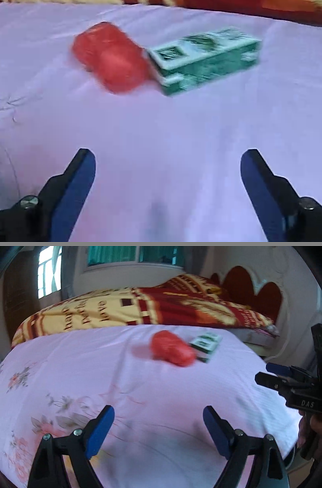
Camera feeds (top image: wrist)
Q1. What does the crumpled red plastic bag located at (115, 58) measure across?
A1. 6.0 cm

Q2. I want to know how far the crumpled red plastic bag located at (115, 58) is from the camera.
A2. 27.1 cm

